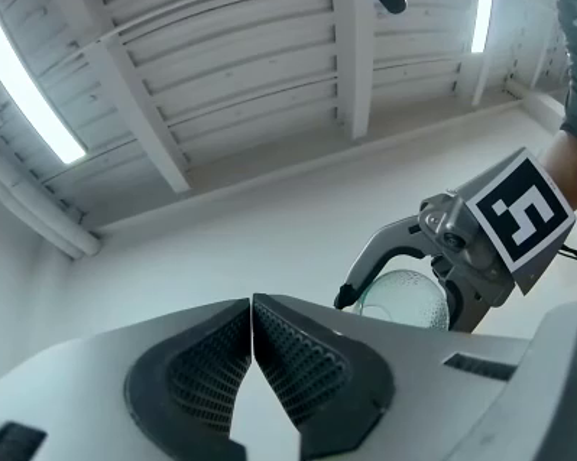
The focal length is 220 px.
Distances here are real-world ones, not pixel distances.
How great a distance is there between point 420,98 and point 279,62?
1673 mm

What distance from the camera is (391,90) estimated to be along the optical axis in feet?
5.896

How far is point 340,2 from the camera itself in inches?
37.88

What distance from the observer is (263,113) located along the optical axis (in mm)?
1665

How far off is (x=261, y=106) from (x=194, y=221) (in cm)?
114.5

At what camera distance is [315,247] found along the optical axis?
1.537 meters

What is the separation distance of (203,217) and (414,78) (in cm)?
246.4

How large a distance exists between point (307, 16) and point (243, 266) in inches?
73.37

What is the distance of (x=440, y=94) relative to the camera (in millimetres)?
1995

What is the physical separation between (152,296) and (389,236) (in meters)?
1.757

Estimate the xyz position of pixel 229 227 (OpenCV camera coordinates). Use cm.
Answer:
(-46.4, -1.5, 168.4)

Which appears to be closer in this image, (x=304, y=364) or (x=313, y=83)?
(x=304, y=364)

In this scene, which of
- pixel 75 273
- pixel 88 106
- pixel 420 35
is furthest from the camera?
pixel 75 273

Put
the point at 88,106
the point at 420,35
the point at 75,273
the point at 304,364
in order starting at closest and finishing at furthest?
1. the point at 304,364
2. the point at 88,106
3. the point at 420,35
4. the point at 75,273

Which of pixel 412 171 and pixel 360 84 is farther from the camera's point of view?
pixel 412 171

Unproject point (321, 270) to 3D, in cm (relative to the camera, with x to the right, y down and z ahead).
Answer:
(21.8, 26.7, 146.1)

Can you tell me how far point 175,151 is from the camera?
5.235 feet

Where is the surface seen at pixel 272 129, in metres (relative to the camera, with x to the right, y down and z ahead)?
(-0.130, -0.915, 1.825)

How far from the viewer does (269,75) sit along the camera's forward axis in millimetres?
1400

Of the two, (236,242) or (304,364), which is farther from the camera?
(236,242)

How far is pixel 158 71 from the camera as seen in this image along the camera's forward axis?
1.104 metres

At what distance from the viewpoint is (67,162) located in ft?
2.923

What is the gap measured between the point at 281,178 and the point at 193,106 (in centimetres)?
96.2
